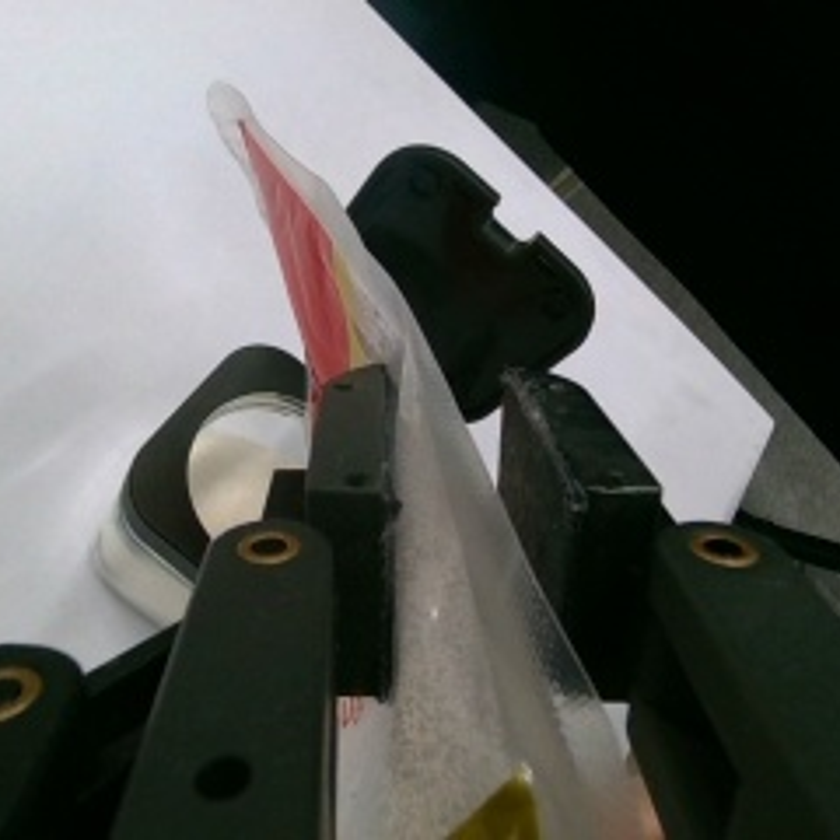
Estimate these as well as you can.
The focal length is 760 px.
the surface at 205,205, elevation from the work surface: 0 millimetres
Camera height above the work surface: 285 millimetres
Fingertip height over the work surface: 196 millimetres
